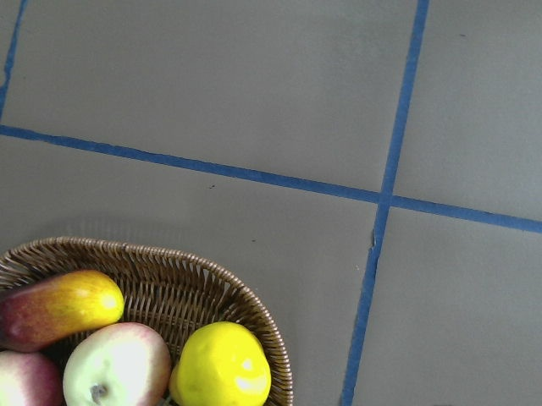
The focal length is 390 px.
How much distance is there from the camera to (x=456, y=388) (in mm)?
338

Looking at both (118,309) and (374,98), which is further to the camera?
(374,98)

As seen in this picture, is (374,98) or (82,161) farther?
(82,161)

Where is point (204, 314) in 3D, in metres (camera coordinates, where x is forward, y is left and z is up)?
(0.359, 0.062, -0.103)

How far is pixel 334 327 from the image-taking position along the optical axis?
1.159ft

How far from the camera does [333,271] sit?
35.6cm

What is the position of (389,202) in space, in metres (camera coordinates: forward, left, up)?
(0.354, -0.107, -0.001)

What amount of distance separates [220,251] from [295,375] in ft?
0.431

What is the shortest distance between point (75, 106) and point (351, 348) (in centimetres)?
35.7

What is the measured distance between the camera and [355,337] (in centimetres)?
35.1

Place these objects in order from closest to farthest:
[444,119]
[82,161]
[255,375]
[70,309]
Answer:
[255,375]
[70,309]
[444,119]
[82,161]

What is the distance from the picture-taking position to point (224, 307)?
35.4cm

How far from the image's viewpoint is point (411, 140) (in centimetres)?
35.5

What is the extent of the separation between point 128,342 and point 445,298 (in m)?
0.269

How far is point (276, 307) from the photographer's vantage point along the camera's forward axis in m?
0.360

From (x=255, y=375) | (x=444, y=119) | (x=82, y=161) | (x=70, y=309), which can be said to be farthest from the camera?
(x=82, y=161)

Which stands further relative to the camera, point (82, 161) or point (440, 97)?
point (82, 161)

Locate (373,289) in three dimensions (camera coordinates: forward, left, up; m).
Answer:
(0.352, -0.091, -0.079)

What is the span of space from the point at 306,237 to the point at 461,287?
0.142m

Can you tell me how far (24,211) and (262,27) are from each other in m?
0.299

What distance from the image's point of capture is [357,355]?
1.146 feet

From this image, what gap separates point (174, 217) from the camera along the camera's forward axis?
376 millimetres

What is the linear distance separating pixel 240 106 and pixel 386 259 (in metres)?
0.197
